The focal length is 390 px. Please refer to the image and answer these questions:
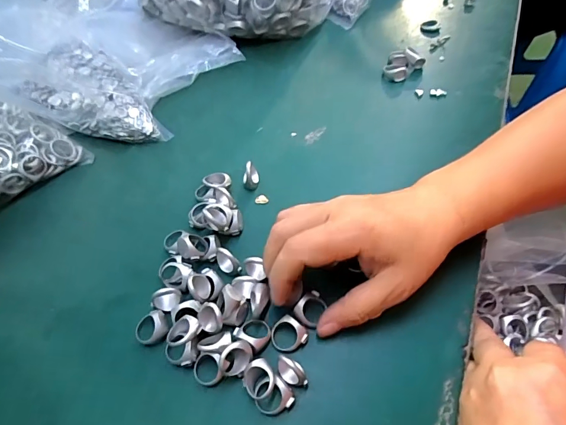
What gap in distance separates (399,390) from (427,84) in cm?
30.2

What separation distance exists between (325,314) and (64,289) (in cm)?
19.3

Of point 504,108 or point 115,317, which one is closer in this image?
point 115,317

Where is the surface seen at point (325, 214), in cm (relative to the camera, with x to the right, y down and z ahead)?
(2.6, 0.2, 24.6)

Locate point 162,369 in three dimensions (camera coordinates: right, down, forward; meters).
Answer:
(-0.078, 0.102, 0.246)

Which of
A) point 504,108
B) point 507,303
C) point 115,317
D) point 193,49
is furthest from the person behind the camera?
point 193,49

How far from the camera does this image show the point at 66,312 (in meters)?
0.272

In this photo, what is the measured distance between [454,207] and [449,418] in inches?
4.94

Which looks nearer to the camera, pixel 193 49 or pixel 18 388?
pixel 18 388

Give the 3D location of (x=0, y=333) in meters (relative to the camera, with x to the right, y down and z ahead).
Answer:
(-0.199, 0.085, 0.267)

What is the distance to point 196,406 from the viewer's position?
23.2 centimetres

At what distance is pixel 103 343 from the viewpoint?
0.839 feet

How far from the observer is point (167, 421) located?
228mm

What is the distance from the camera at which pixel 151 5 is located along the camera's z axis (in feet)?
1.689

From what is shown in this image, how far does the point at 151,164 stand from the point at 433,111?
0.273 metres

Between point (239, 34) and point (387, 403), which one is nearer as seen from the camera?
point (387, 403)

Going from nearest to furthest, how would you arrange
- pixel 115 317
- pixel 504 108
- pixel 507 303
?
pixel 115 317, pixel 507 303, pixel 504 108

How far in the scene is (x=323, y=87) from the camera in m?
0.421

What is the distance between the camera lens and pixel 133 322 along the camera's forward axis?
0.265 m

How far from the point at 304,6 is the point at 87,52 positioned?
9.49 inches

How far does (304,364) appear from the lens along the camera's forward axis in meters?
0.243

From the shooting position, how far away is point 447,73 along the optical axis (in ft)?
1.371

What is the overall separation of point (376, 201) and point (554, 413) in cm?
14.0
